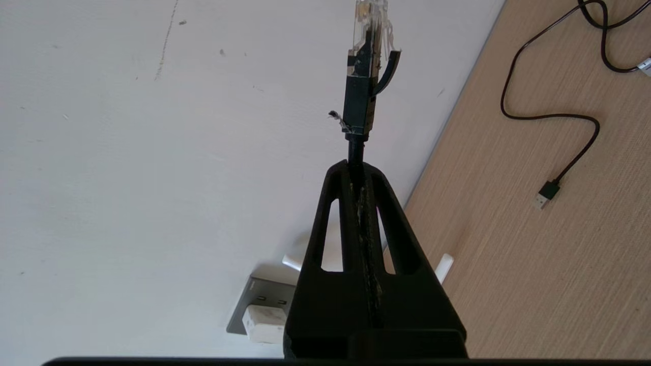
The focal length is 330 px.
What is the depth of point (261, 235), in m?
0.442
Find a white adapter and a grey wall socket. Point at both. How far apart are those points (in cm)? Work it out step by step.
White adapter: pixel (265, 324), depth ≈ 43.2 cm
Grey wall socket: pixel (253, 296), depth ≈ 45.1 cm
Gap in the image plane ≈ 3.6 cm
Depth gap = 45.1 − 43.2 = 1.9 cm
Distance = √(gap in the image plane² + depth gap²) = √(3.6² + 1.9²) = 4.1 cm
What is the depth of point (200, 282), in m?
0.430
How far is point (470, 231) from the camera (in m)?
0.404
